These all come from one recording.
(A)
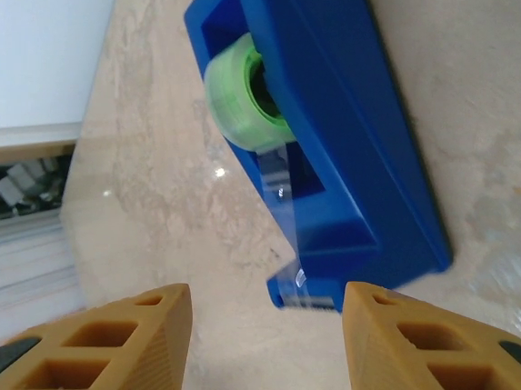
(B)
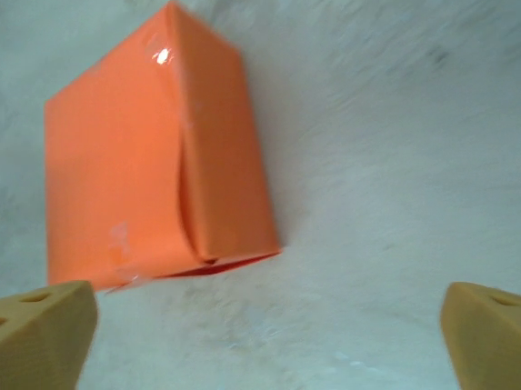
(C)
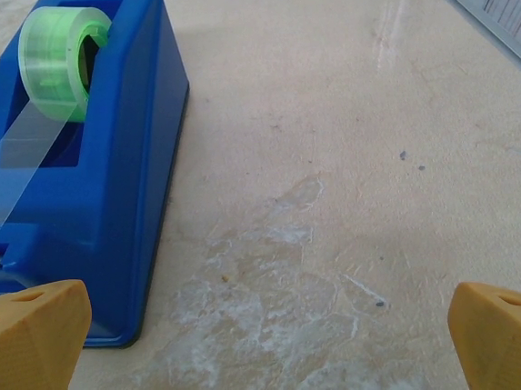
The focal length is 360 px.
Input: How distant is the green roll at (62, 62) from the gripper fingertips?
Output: Approx. 10.7 centimeters
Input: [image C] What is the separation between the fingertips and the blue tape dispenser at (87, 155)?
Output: Approx. 8.0 centimeters
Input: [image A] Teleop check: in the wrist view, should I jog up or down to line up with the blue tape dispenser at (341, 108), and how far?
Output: Up 3.2 centimeters
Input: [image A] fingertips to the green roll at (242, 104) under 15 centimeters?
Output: Yes
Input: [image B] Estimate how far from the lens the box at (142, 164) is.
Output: Approx. 20.0 centimeters
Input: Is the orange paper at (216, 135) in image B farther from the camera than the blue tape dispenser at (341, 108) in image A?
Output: Yes
